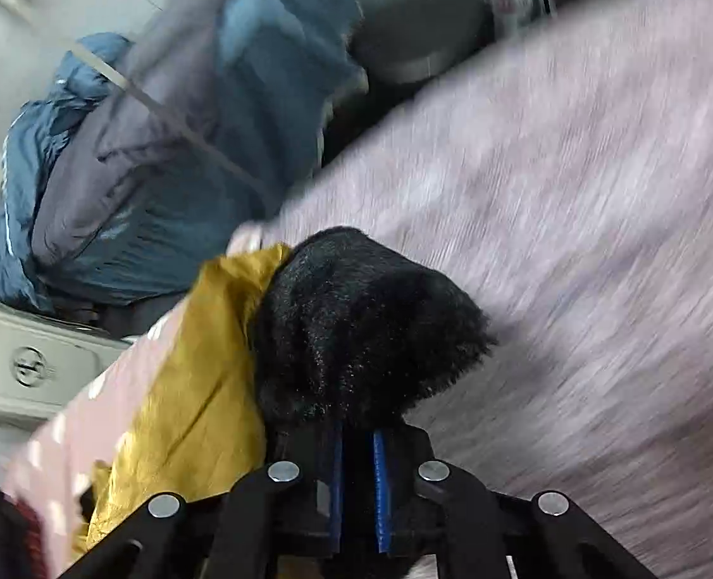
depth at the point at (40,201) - 116.0 centimetres
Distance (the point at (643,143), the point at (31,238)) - 174.9 centimetres
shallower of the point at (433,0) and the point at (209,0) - the point at (209,0)
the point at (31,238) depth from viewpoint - 113.7 centimetres
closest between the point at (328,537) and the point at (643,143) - the point at (328,537)
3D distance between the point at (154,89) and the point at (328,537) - 60.3 centimetres
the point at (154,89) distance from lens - 46.3 centimetres
